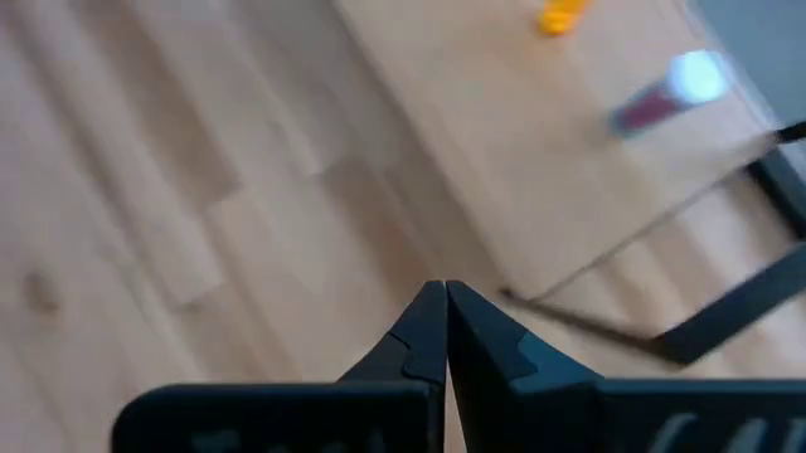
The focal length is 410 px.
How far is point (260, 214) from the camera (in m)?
0.286
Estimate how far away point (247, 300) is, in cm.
27.9
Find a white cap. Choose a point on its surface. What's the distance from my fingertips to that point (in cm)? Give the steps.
Where the fingertips would meet: pixel (450, 297), depth ~ 10.9 cm
White cap: pixel (698, 82), depth ~ 19.7 cm
Forward = object depth - fingertip depth = 19.7 - 10.9 = 8.8 cm
Right of the fingertips ~ 12.9 cm
Down from the fingertips ~ -8.9 cm
Straight-line distance = sqrt(forward**2 + right**2 + down**2) = sqrt(8.8**2 + 12.9**2 + (-8.9)**2) = 18.0 cm
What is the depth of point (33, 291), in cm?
27.2
